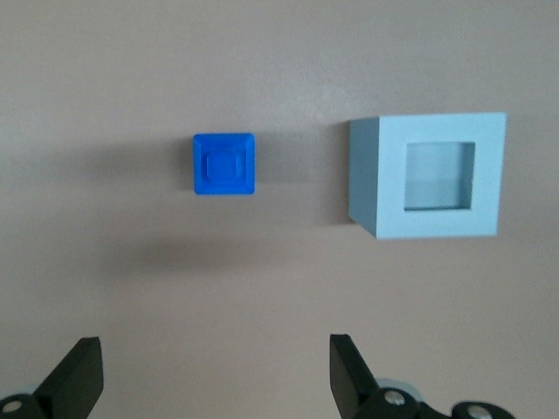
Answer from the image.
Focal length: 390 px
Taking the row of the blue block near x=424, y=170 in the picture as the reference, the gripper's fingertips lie below it.
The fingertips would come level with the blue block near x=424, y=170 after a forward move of 142 millimeters.
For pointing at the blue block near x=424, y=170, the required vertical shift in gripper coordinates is up.
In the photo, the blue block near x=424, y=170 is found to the right of the gripper.
